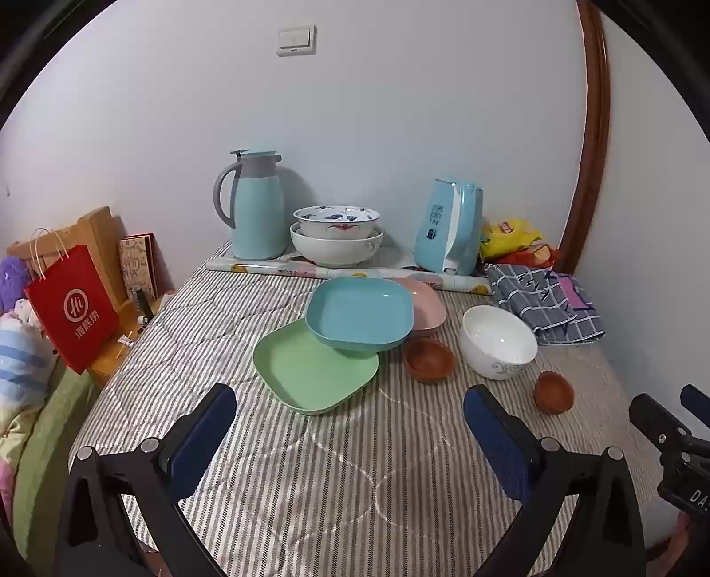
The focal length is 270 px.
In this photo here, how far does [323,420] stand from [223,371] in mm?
153

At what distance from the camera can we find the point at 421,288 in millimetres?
480

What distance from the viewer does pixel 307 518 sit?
0.654 feet

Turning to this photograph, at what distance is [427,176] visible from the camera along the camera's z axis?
581 mm

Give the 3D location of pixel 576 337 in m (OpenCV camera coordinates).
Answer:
(0.456, 0.058, 0.411)

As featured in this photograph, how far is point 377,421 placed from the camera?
294 millimetres

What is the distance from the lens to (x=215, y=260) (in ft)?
1.769

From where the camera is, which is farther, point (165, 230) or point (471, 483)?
point (165, 230)

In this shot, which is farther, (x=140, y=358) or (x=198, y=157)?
(x=198, y=157)

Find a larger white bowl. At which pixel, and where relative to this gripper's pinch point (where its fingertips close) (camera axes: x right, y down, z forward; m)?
(335, 249), offset (-0.027, -0.143, 0.358)

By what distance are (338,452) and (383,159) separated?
23.22 inches

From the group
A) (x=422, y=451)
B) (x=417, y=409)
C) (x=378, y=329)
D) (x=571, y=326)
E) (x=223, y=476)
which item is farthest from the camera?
(x=571, y=326)

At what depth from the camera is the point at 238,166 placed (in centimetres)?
46.7

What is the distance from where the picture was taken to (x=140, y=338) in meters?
0.361

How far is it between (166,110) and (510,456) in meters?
0.893

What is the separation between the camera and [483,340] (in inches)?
15.12

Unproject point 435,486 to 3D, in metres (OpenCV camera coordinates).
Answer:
(0.087, 0.184, 0.230)

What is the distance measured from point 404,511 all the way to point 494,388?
21.4cm
